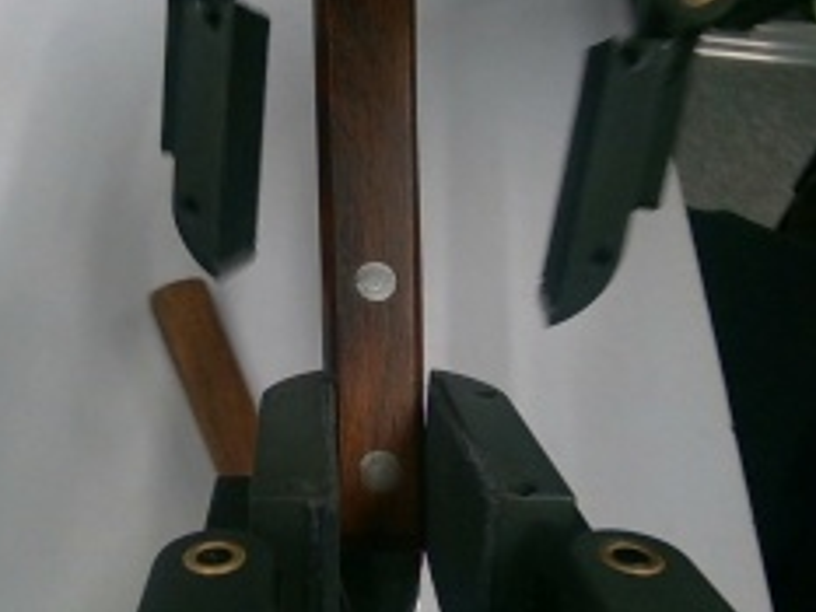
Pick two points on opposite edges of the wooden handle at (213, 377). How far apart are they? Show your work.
Real span ≈ 1.4 cm
Edge pixels: (186, 388), (239, 367)
Span in the image = √((239 - 186)² + (388 - 367)²) = 57 px
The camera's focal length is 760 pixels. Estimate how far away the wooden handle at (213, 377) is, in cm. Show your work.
Distance from the camera = focal length · real span / span in the image = 760 · 1.4 / 57 = 18.7 cm
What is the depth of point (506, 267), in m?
0.217
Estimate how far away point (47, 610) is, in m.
0.173
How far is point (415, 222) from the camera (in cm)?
9.2
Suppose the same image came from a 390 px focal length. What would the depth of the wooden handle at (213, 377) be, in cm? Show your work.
Distance from the camera = focal length · real span / span in the image = 390 · 1.4 / 57 = 9.6 cm
